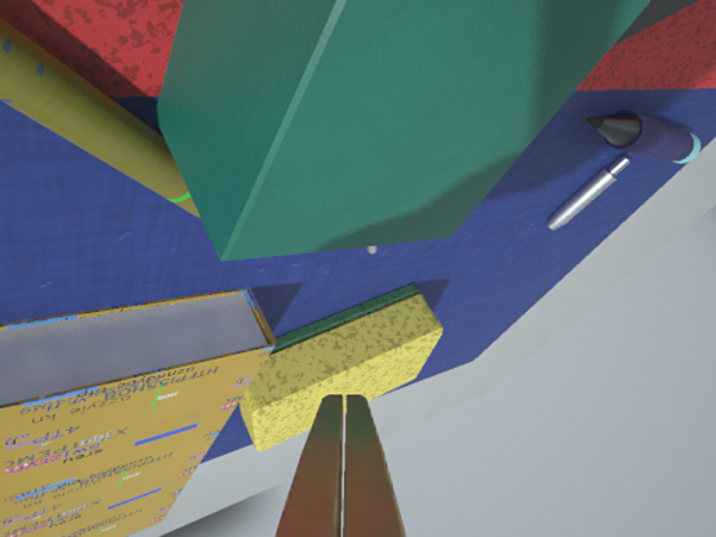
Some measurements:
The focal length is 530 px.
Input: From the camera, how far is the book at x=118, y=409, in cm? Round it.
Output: Around 17 centimetres.
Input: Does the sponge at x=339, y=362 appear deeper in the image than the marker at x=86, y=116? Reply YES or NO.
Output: YES
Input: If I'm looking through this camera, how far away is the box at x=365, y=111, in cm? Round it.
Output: About 9 centimetres from the camera.
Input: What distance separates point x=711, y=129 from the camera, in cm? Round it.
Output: Roughly 31 centimetres from the viewpoint.
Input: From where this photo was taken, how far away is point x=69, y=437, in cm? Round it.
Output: Approximately 17 centimetres.
